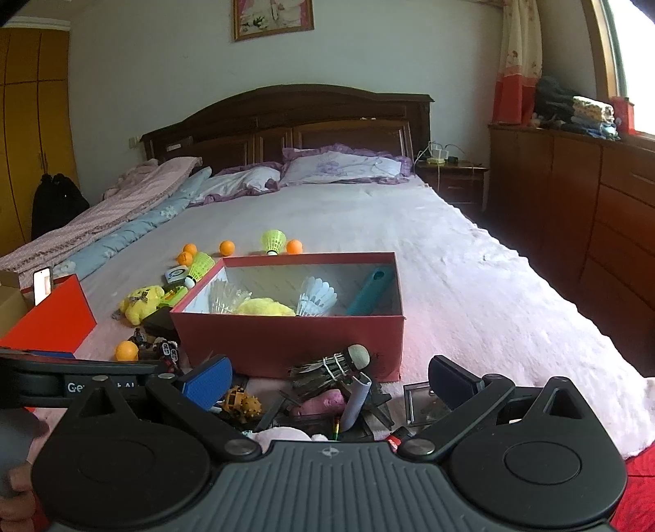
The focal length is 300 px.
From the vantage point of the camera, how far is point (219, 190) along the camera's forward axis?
157.4 cm

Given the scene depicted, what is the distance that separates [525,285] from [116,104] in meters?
2.834

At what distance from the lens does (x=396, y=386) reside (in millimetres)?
335

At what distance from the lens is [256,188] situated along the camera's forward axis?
4.922 feet

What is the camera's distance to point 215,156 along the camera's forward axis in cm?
182.6

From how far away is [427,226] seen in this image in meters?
0.831

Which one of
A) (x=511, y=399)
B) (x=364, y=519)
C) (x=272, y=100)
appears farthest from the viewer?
(x=272, y=100)

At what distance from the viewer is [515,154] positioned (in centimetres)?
149.3

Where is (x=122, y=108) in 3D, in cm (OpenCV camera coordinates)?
(-166.8, -142.7, 171.2)

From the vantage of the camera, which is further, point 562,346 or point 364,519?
point 562,346

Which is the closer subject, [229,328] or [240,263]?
[229,328]

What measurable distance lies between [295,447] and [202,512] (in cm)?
2.5

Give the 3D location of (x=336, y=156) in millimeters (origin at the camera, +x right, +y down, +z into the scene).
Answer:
(38, -776, 1714)

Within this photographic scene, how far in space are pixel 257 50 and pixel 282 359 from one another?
215.2 cm

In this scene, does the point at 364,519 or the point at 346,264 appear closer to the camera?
the point at 364,519

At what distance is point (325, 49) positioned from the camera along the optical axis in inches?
62.38

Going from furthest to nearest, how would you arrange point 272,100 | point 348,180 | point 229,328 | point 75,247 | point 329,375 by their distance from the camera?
point 272,100
point 348,180
point 75,247
point 229,328
point 329,375

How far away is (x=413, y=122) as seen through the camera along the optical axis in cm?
177.2

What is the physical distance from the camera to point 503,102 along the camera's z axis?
1.522m

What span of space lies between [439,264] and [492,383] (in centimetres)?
56.0

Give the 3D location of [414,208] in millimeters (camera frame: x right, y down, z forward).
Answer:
(295, -272, 1016)

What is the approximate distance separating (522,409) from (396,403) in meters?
0.255

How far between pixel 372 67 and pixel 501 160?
3.448 feet
